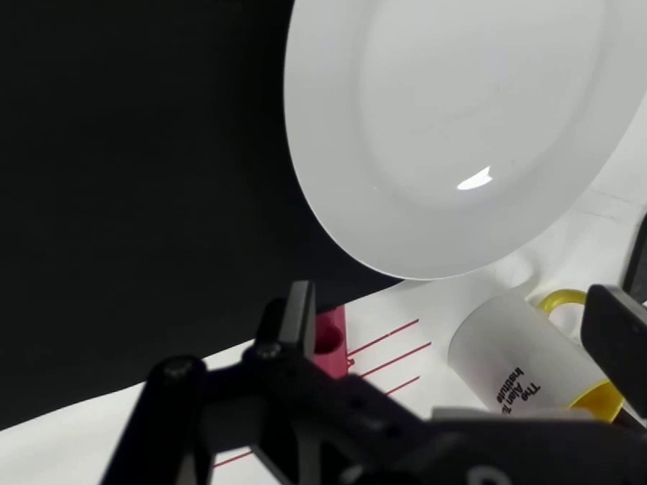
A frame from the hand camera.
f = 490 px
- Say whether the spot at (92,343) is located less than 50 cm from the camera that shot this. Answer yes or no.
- Yes
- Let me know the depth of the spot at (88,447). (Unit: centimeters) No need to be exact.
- Looks like 28 cm.
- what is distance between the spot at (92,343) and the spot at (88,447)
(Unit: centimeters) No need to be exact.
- About 7 cm.
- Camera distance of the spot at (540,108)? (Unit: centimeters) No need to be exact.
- I'd say 29 cm.
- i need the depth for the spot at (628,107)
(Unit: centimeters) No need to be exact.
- 30 cm, roughly.
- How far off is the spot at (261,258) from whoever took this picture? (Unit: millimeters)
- It's 263 mm away.
